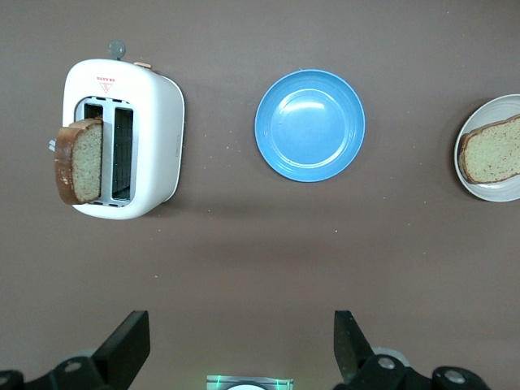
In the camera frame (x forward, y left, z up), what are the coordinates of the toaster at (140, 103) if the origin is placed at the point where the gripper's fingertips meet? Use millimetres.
(258, 155, 190)
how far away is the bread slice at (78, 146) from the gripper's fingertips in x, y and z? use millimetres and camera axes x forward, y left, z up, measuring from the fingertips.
(214, 213, 125)
